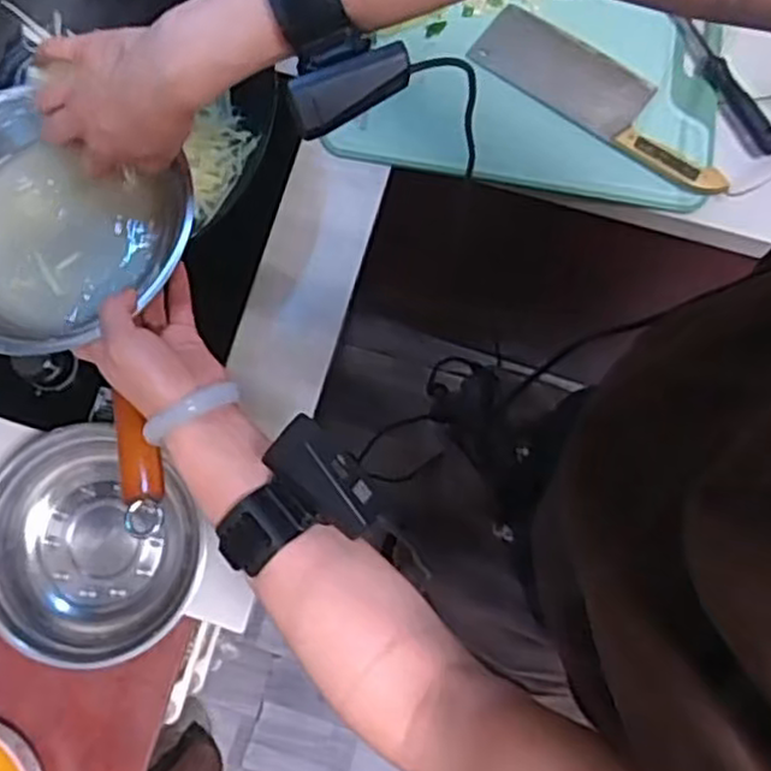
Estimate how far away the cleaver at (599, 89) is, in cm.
79.1
